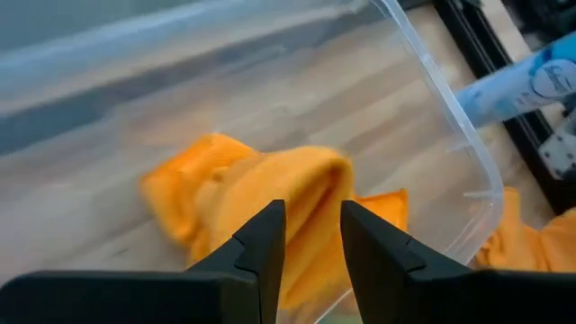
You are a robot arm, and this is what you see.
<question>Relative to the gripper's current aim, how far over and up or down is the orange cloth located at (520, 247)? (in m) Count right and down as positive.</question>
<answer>(0.266, 0.157)</answer>
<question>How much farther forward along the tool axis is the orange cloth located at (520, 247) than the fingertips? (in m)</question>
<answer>0.196</answer>
